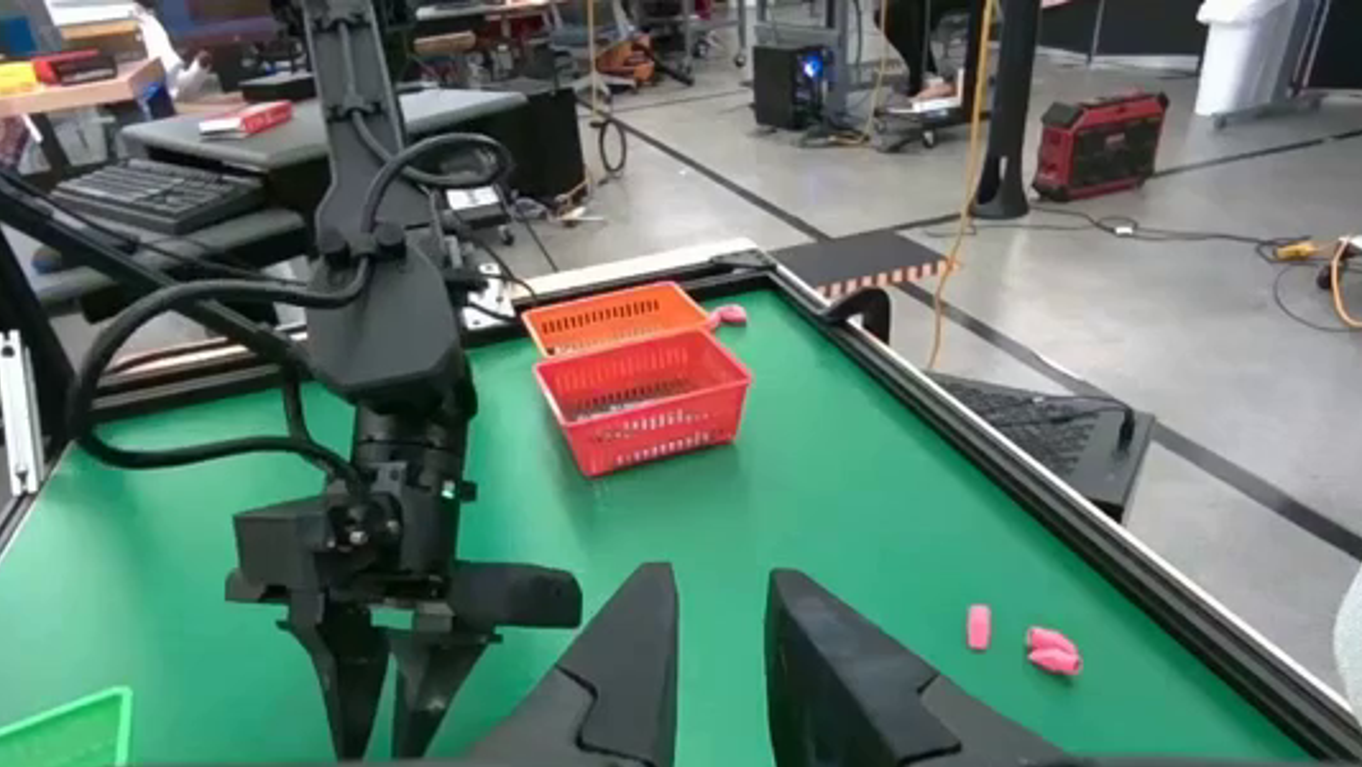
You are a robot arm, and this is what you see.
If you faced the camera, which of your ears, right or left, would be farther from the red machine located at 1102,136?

right

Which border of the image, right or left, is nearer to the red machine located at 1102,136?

right

